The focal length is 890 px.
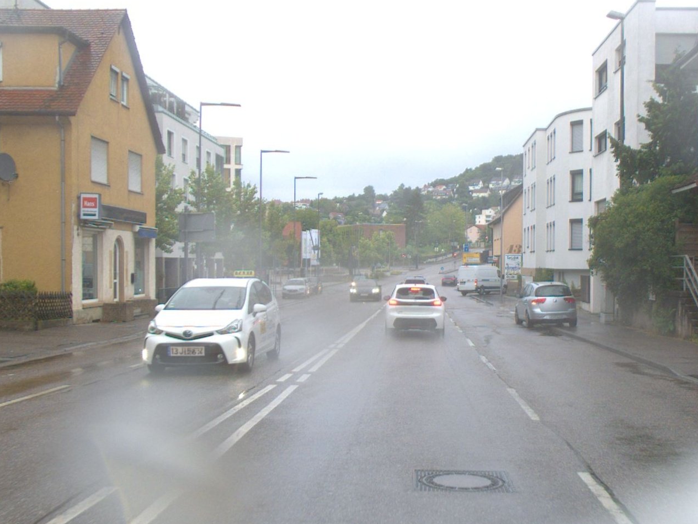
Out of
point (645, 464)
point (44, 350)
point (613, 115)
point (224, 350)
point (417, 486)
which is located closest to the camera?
point (417, 486)

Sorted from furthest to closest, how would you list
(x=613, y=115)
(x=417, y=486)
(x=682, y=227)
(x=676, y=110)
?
(x=613, y=115)
(x=676, y=110)
(x=682, y=227)
(x=417, y=486)

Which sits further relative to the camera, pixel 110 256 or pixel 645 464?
pixel 110 256

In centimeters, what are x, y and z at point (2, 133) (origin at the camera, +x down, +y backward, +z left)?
(-384, -2918, 1087)

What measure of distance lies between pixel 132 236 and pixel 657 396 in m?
26.0

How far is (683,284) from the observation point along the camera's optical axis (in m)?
25.2

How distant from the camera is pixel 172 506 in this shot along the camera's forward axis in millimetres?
6196

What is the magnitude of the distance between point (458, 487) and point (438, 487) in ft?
0.52

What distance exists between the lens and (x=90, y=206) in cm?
2938

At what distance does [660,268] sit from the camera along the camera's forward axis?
972 inches

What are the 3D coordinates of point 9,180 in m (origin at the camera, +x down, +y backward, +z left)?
(-2.42, -28.85, 10.56)

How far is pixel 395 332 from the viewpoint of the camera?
24248mm

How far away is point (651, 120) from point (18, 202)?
67.2 ft

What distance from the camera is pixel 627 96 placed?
111ft

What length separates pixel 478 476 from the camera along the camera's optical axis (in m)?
7.04

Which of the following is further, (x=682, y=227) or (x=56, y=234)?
(x=56, y=234)

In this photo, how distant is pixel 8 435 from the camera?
9.40 m

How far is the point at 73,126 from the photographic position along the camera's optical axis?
95.3 feet

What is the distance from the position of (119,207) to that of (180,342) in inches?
751

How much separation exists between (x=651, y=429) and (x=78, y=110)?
77.0ft

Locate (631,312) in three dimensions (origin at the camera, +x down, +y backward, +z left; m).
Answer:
(1.58, -28.81, -9.34)

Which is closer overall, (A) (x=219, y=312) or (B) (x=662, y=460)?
(B) (x=662, y=460)

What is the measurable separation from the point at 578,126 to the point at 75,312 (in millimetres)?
34172
